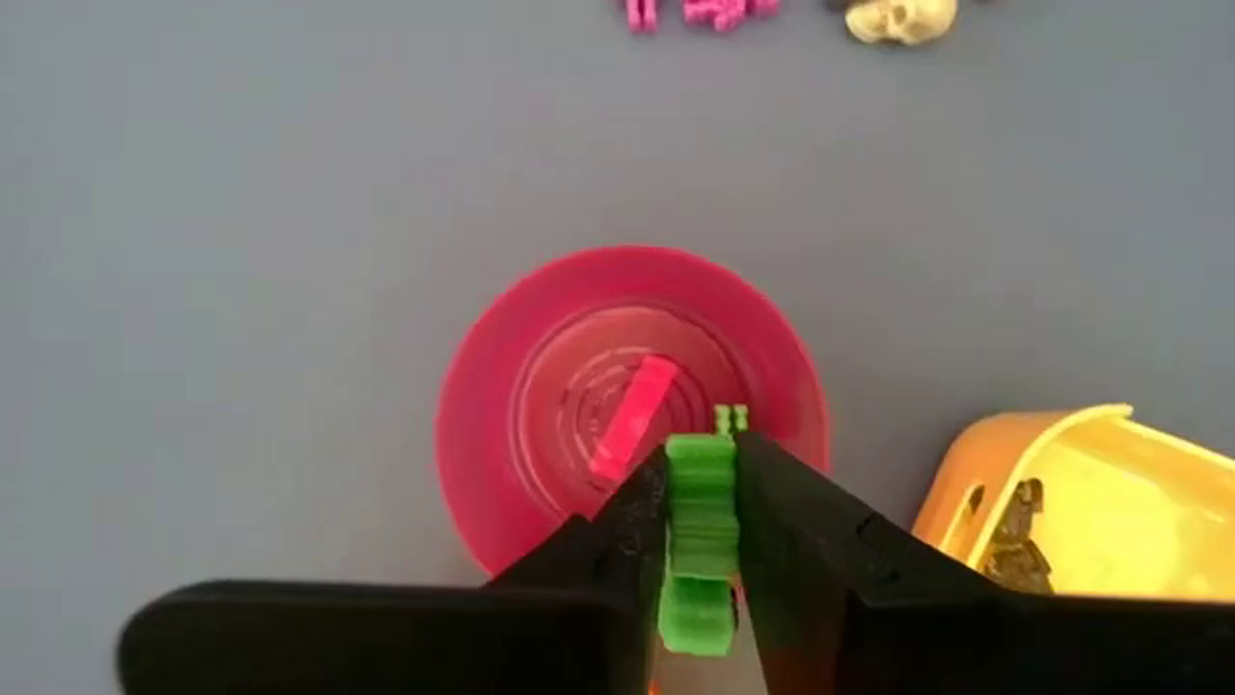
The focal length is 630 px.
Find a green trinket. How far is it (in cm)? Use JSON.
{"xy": [699, 537], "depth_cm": 9.7}
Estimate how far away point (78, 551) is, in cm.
24.2
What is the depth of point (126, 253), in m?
0.236
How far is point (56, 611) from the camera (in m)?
0.244
